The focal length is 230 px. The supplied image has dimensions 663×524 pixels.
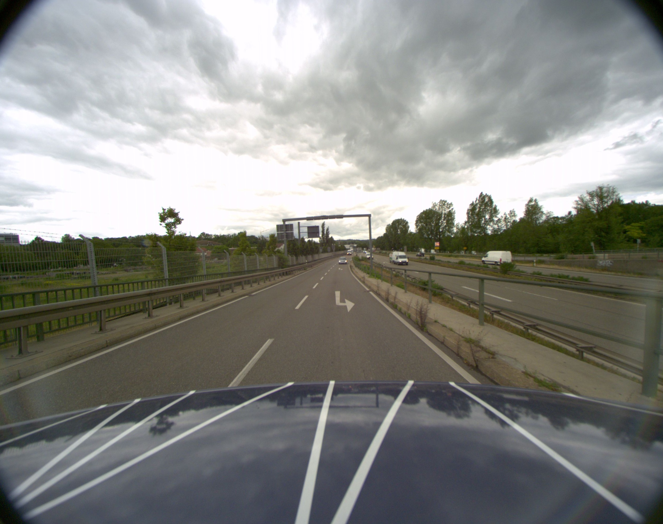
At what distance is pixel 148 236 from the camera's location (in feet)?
34.5

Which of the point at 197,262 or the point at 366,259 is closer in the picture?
the point at 197,262

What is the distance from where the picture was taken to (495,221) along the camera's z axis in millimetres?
69135

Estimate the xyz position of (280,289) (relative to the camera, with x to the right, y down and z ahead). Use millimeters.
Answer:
(-3327, 1583, 14749)

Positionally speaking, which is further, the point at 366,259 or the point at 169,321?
the point at 366,259

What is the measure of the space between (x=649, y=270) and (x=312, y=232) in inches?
1763

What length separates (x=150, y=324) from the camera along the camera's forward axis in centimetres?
643

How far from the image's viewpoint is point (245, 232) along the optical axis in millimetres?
19221

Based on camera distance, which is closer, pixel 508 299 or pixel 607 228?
pixel 508 299

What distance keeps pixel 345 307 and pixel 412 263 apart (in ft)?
146

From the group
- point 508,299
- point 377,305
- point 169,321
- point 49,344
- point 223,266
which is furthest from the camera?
point 508,299

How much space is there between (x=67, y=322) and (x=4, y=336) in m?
0.85

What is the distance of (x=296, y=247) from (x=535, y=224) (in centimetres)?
5723

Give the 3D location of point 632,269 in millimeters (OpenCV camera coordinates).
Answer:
(34431, 547, 26713)

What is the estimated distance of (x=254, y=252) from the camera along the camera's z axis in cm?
1969

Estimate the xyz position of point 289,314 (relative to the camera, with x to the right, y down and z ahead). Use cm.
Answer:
(-141, 163, 765)

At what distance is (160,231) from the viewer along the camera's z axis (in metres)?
11.0

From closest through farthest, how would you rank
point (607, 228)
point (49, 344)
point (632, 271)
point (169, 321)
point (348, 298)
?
point (49, 344), point (169, 321), point (348, 298), point (632, 271), point (607, 228)

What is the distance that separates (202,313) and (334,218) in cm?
2395

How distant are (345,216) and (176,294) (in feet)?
79.8

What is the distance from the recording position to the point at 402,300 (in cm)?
863

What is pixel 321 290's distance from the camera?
532 inches

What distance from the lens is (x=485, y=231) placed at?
72.2 meters
